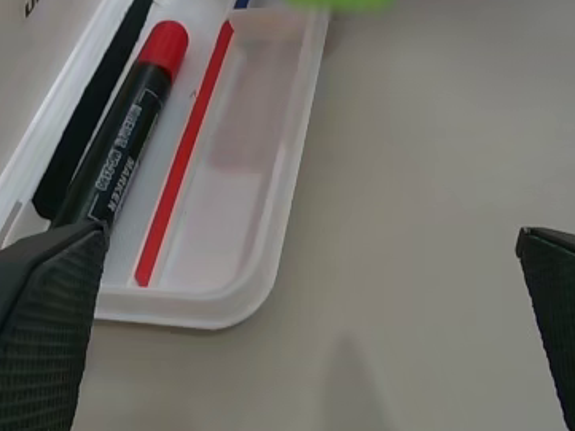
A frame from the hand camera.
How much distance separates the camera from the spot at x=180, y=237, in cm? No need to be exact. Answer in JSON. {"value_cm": 20}
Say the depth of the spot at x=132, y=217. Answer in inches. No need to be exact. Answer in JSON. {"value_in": 8}
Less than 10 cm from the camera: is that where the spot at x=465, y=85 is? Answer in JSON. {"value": false}
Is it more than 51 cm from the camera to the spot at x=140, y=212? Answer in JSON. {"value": false}
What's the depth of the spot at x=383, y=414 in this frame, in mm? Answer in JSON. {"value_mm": 158}
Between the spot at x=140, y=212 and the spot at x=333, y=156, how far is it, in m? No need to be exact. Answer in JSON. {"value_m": 0.07}
